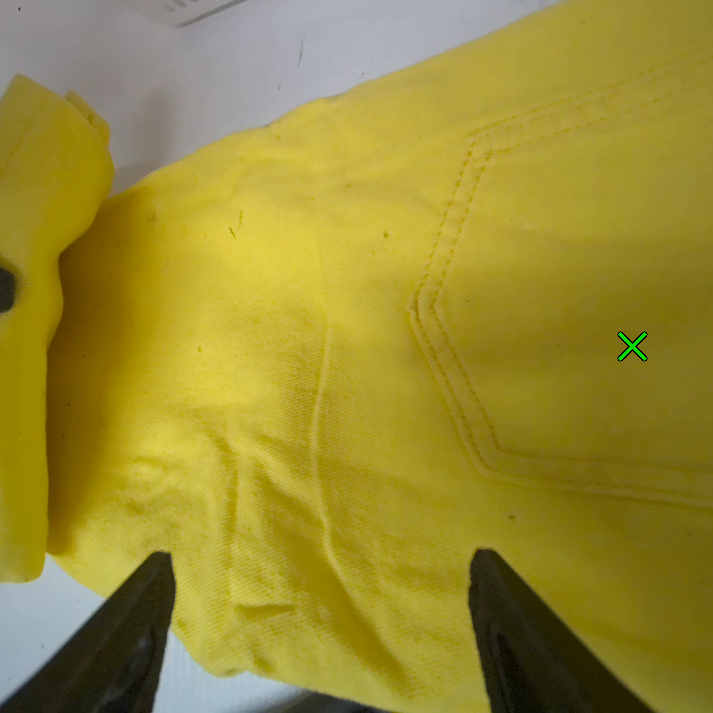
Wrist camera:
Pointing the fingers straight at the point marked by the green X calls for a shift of 9.4cm right and 3.6cm up.
